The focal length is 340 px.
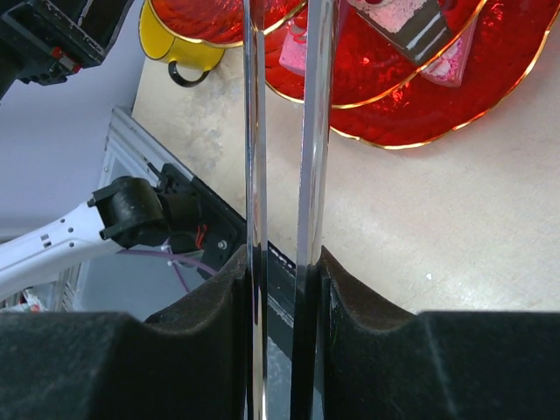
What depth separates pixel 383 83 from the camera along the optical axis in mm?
214

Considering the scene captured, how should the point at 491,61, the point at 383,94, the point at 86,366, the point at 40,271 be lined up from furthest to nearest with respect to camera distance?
the point at 40,271 → the point at 491,61 → the point at 383,94 → the point at 86,366

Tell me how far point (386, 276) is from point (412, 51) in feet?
0.814

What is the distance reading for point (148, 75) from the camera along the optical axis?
60.3 centimetres

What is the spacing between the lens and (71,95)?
0.599m

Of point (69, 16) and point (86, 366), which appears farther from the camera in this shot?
point (69, 16)

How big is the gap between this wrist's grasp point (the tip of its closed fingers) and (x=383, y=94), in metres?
0.125

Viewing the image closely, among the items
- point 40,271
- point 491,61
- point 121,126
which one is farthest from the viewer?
point 121,126

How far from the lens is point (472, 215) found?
1.052ft

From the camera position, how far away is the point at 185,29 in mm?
167

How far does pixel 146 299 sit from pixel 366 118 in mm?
542

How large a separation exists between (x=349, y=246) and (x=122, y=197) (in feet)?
0.944

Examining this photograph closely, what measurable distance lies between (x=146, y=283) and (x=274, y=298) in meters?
0.317

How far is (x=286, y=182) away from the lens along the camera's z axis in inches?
17.57

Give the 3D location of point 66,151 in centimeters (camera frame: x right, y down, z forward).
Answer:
(-42.2, -12.1, 65.5)

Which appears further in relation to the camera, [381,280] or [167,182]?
[167,182]

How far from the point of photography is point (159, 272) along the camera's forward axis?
24.80 inches

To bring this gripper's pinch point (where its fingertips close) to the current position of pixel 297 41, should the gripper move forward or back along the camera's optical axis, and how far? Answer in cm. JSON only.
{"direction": "forward", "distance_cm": 8.7}

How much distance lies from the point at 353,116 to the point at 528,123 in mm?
155

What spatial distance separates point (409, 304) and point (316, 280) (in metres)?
0.294

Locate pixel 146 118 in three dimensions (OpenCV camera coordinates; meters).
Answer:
(-0.252, -0.174, 0.619)

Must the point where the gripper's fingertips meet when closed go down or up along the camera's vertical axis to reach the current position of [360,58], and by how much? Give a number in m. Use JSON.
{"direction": "up", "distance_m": 0.125}

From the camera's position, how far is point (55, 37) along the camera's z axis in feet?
0.753

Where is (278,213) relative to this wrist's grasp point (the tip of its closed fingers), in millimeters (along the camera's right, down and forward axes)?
(-8, -17, 309)

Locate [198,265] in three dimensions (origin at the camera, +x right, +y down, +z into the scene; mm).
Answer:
(-141, 82, 555)

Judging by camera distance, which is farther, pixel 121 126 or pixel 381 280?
pixel 121 126

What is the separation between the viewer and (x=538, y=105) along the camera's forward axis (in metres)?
0.282
